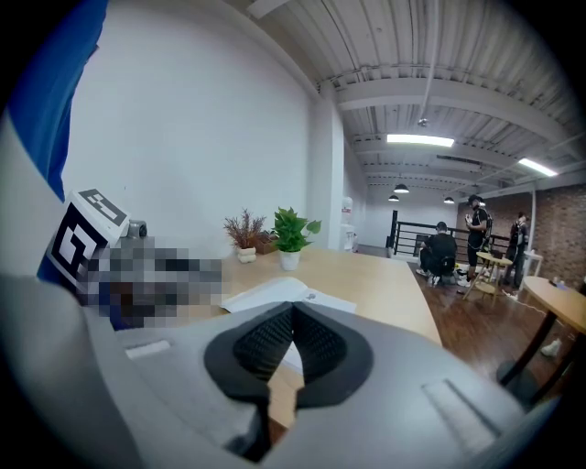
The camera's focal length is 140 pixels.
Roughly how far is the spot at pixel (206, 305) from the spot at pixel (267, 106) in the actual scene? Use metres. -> approx. 1.364 m
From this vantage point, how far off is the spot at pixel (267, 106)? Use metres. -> approx. 0.875 m
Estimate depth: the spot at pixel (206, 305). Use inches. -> approx. 14.0 in
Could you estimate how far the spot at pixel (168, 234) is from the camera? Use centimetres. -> approx. 52.1 cm
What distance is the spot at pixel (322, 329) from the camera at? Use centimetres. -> approx. 7.0 cm
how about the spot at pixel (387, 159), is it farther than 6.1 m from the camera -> no
